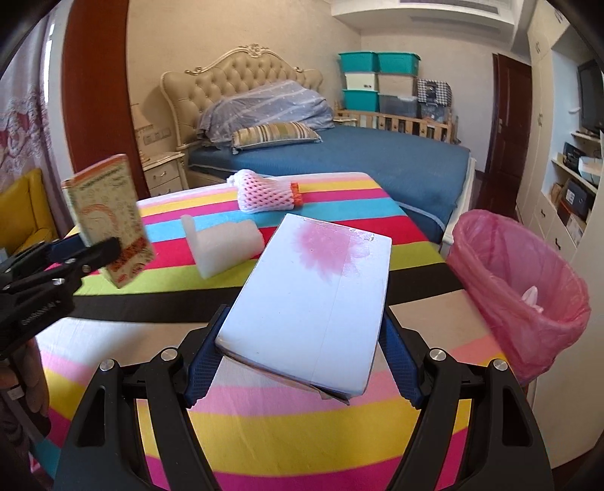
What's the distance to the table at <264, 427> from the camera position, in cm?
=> 12
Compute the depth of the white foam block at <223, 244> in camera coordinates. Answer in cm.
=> 24
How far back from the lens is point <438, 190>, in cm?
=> 76
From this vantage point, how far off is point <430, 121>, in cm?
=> 241
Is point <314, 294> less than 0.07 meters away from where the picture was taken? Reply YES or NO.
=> NO
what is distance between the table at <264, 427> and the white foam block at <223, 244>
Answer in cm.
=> 18
